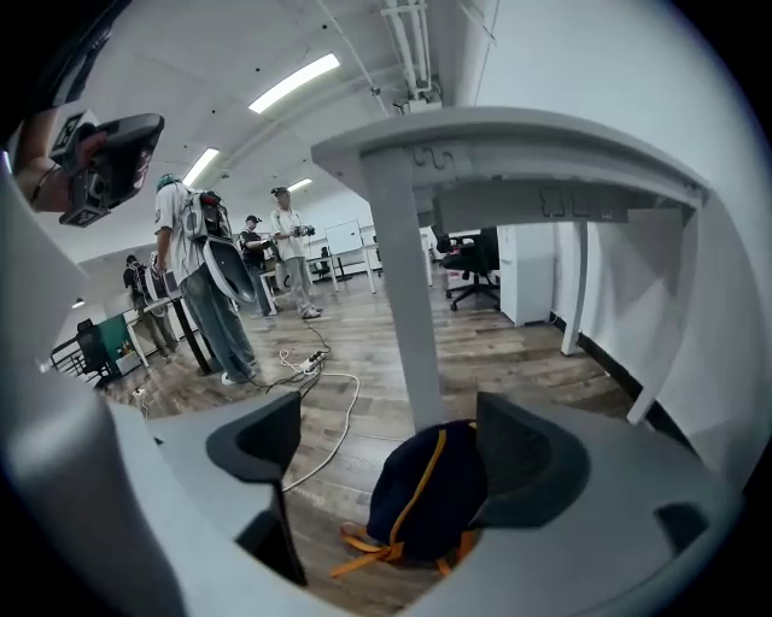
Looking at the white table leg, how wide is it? 50 millimetres
